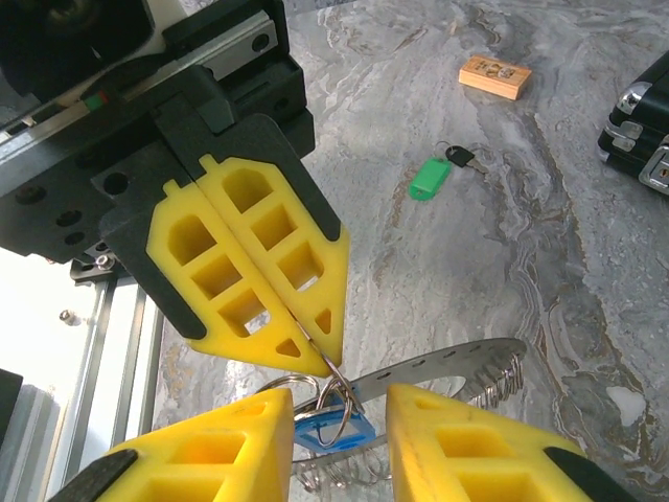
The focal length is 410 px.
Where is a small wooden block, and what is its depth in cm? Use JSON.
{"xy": [496, 77], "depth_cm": 37.9}
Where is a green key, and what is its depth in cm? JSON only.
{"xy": [429, 178], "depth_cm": 34.1}
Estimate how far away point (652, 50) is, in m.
0.385
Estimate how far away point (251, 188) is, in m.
0.112
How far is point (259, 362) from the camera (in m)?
0.106
